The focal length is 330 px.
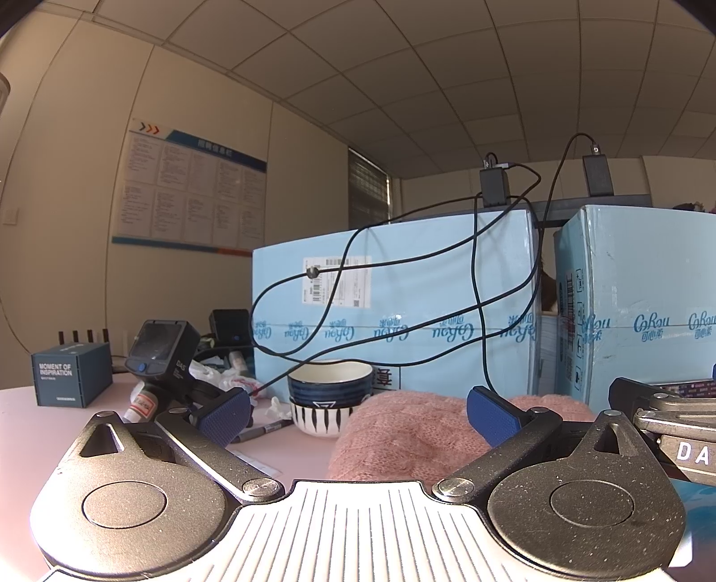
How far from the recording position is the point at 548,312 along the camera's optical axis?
1.535 feet

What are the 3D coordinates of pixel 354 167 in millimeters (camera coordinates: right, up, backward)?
(-58, 1487, -3306)

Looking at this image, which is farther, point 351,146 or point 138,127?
point 351,146

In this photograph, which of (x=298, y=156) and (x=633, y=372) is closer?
(x=633, y=372)

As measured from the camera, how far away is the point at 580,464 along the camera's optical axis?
58mm

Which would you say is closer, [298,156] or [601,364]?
[601,364]

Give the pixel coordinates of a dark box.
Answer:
[72,378]

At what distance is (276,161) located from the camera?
7.801ft

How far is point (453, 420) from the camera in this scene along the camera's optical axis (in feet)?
0.74

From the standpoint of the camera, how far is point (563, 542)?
3.8 cm

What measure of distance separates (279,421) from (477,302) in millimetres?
290

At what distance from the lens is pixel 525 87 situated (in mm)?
1962

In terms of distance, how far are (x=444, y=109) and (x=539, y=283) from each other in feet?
9.13

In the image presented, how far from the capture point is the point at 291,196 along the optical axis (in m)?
2.53

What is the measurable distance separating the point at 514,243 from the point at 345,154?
10.575ft

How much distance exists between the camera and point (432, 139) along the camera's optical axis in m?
3.03

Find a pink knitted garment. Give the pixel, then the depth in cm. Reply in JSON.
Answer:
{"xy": [403, 430], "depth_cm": 21.2}

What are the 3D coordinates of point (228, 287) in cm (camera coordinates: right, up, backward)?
(-84.7, 13.7, -204.3)

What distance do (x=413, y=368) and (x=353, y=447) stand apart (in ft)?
0.73
